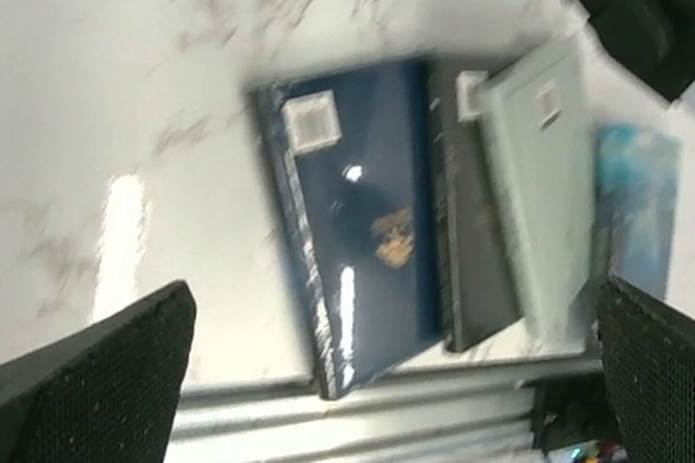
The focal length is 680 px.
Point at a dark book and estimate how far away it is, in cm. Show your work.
Pixel: (344, 133)
Edge pixels: (338, 73), (396, 363)
Size in the image = sqrt((396 - 338)^2 + (363 - 73)^2) = 296 px
Physical size ≈ 21.0 cm
Depth = focal length * physical size / size in the image = 680 * 21.0 / 296 = 48.2 cm
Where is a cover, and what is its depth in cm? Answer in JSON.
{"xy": [535, 123], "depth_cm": 52.4}
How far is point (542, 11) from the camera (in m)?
0.593
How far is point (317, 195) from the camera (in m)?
0.435
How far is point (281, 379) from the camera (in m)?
0.456
